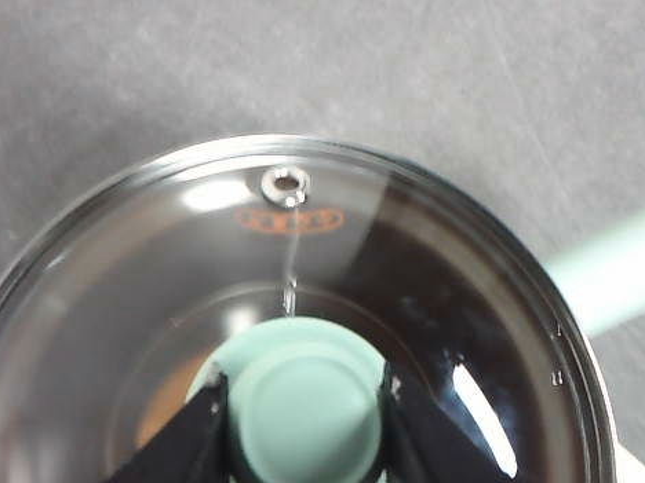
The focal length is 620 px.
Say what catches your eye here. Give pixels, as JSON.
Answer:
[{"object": "glass", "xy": [170, 399]}]

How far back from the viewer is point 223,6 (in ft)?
1.220

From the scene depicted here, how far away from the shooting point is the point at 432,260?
17.8 centimetres

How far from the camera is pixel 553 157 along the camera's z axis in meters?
0.361

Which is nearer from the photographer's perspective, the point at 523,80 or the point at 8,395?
the point at 8,395

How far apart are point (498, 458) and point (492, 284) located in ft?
0.153

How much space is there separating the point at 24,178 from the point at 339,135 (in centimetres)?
16.8

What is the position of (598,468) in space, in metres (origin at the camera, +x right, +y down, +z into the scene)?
(0.067, 0.055, 0.154)

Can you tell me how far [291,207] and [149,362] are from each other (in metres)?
0.058

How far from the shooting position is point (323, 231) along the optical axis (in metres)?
0.178

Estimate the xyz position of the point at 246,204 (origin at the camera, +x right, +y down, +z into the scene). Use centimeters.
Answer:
(-2.2, -1.1, 17.6)

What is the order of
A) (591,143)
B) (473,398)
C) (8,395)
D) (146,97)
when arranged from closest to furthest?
(8,395) → (473,398) → (146,97) → (591,143)

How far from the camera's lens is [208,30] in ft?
1.196

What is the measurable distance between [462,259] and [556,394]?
0.139 ft

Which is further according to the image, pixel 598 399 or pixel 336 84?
pixel 336 84

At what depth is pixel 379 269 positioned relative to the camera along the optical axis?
180 mm

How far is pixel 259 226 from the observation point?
0.579ft

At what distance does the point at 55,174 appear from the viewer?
0.322 metres
